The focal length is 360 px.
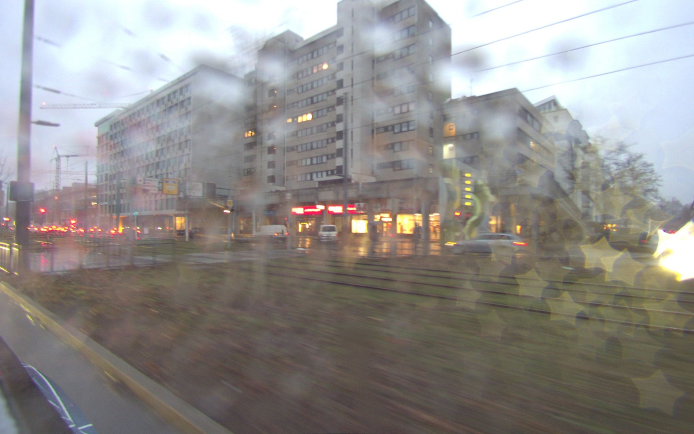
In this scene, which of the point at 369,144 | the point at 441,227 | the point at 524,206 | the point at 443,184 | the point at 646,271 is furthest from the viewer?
the point at 369,144

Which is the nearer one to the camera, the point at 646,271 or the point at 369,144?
the point at 646,271

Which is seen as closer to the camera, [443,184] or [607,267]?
[607,267]

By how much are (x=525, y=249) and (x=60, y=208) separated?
6681 cm

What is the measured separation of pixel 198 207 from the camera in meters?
47.0

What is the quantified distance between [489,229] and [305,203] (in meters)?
24.2

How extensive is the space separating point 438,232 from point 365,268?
31.3m

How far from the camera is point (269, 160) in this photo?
232 ft

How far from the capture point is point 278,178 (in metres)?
71.2

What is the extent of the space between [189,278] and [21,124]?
6.87m

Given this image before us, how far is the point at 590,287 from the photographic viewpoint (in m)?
9.76

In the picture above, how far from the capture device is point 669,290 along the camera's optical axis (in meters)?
9.38

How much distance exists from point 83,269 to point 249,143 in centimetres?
7113

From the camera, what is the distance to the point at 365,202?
4262cm

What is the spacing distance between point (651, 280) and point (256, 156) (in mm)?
69337

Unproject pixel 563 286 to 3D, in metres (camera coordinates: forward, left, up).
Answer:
(9.83, -6.05, -1.88)

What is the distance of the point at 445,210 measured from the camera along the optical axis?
3562 cm

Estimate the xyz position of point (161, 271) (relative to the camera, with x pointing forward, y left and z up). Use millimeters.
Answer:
(12713, 6350, -1911)

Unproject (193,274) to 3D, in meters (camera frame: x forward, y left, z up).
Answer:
(11.98, 4.91, -1.90)

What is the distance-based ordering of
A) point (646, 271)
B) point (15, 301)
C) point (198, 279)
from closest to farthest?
point (15, 301) < point (198, 279) < point (646, 271)

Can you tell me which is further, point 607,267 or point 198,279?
point 607,267

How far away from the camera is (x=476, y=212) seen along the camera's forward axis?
33573 mm

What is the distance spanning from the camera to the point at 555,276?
11423mm
